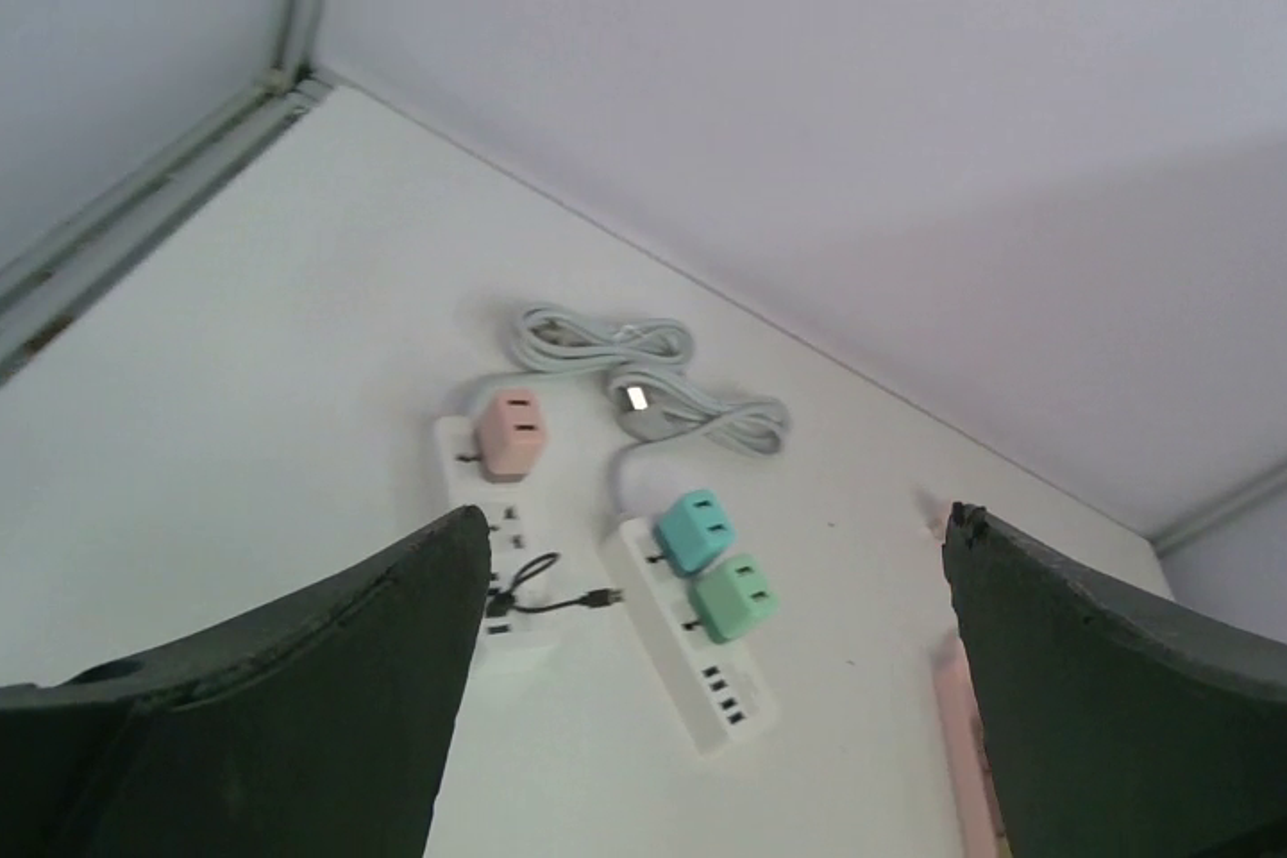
**Suppose the pink power strip gets packed so it sits right over the plug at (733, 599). In the photo, does the pink power strip move left or right?**
Left.

**In the image, which direction should the plug be nudged to increase its distance from the pink power strip, right or left?**
Left.

